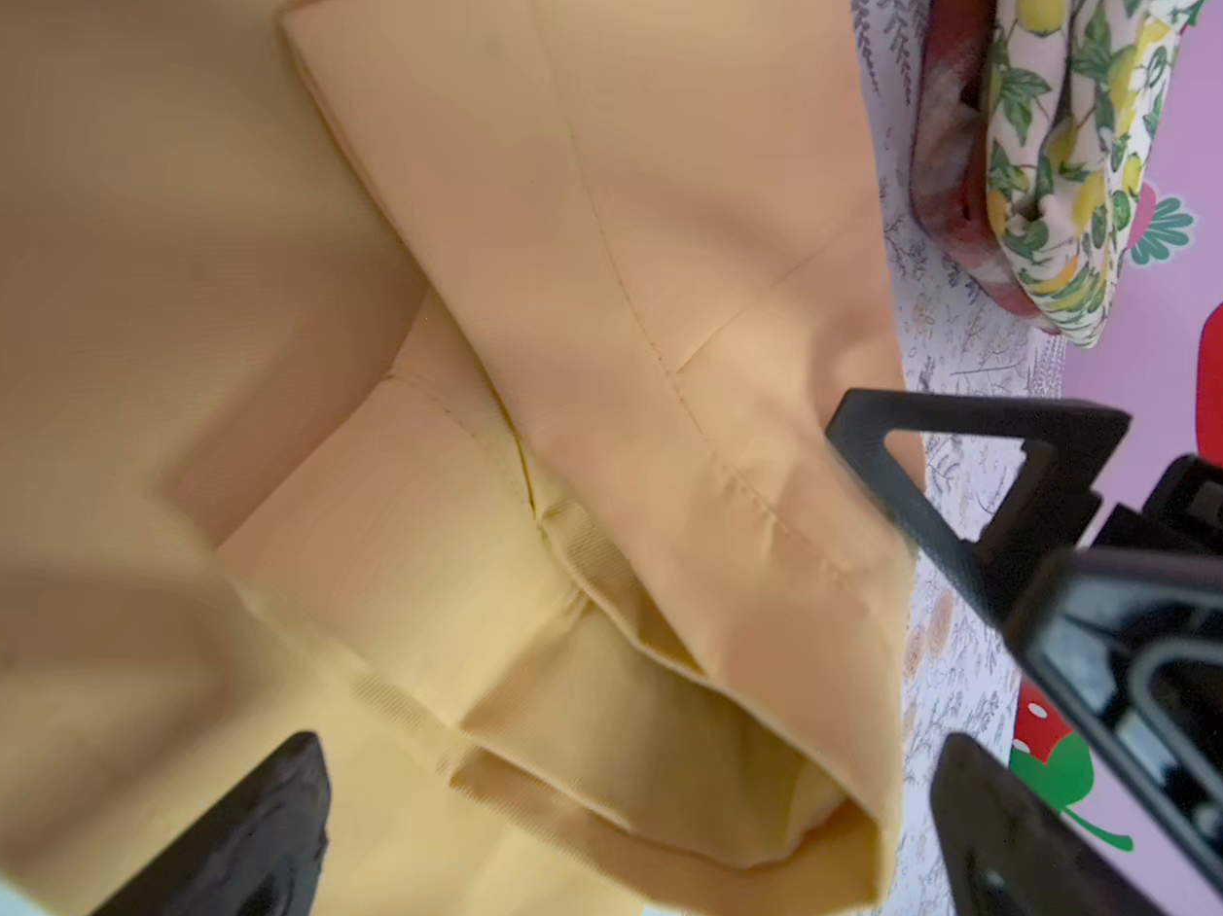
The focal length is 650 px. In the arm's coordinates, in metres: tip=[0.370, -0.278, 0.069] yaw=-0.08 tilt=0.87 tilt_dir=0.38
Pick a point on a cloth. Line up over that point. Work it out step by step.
Cloth: at (80, 298)
Where the gripper would land: (484, 678)
Gap right in the image ≈ -0.049 m
Gap up in the image ≈ 0.063 m
Image right, in the arm's axes = (cos(yaw), sin(yaw)) = (cos(-0.08), sin(-0.08)) = (0.997, -0.080)
Image up, in the arm's axes = (-sin(yaw), cos(yaw)) = (0.080, 0.997)
Move = gap right · image right + gap up · image up = -0.049 · (0.997, -0.080) + 0.063 · (0.080, 0.997) = (-0.044, 0.067) m
Goal = tip + move = (0.370, -0.278) + (-0.044, 0.067) = (0.326, -0.211) m
Distance to move = √((-0.044)² + 0.067²) = 0.080 m
Lined up before moving (within 0.02 m)? 0.080 ≥ 0.02, so no
